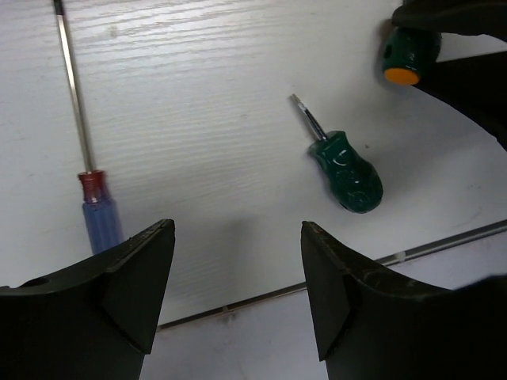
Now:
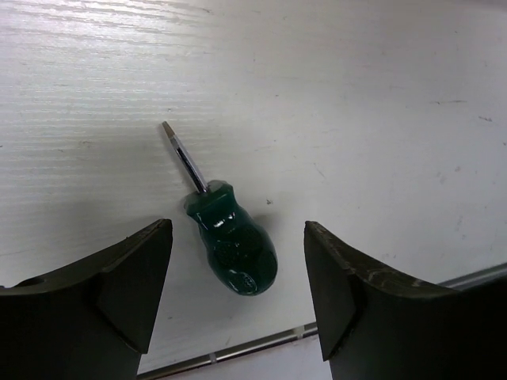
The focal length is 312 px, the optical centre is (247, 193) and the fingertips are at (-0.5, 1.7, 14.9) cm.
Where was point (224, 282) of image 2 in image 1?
[342, 204]
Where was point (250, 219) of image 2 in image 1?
[357, 156]
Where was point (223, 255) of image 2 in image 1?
[341, 182]
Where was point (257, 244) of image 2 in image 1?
[364, 174]
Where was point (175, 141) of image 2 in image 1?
[301, 106]
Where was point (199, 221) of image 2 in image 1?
[323, 159]
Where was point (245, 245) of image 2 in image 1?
[356, 174]
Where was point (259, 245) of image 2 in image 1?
[366, 174]
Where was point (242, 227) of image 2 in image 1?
[353, 161]
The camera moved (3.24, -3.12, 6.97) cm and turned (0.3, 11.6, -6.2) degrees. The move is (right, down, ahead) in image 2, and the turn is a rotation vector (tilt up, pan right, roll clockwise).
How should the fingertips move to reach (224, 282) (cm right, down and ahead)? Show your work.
Match in image 1: (342, 204)
Lens distortion: small
Without the rotation = (342, 204) rotated by (-0.3, -11.6, 6.2) degrees = (275, 212)
Shift in y = 212 - 282 = -70 px
Pixels from centre = 212 - 193 = 19 px
Depth = (focal length * move down - pixels from centre * move ahead) / shift = (312 * (-3.12) - 19 * 6.97) / (-70) = (-973.44 - 132.43) / (-70) = -1105.87 / (-70) = 15.8 cm
Right of the camera = (x - centre x) * depth / focal length = (224 - 247) * 15.8 / 312 = -1.2 cm
Down from the camera = (y - centre y) * depth / focal length = (282 - 193) * 15.8 / 312 = 4.5 cm
Offset = (right, down, depth) - fingertips = (-1.2, 4.5, 15.8) - (-0.5, 1.7, 14.9) = (-0.7, 2.8, 0.9) cm
Between the fingers? no
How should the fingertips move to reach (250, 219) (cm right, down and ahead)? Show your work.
Match in image 1: (357, 156)
Lens distortion: small
Without the rotation = (357, 156) rotated by (-0.3, -11.6, 6.2) degrees = (293, 168)
Shift in y = 168 - 219 = -51 px
Pixels from centre = 168 - 193 = -25 px
Depth = (focal length * move down - pixels from centre * move ahead) / shift = (312 * (-3.12) - (-25) * 6.97) / (-51) = (-973.44 - (-174.25)) / (-51) = -799.19 / (-51) = 15.7 cm
Right of the camera = (x - centre x) * depth / focal length = (250 - 247) * 15.7 / 312 = 0.2 cm
Down from the camera = (y - centre y) * depth / focal length = (219 - 193) * 15.7 / 312 = 1.3 cm
Offset = (right, down, depth) - fingertips = (0.2, 1.3, 15.7) - (-0.5, 1.7, 14.9) = (0.7, -0.4, 0.8) cm
Between the fingers? maybe
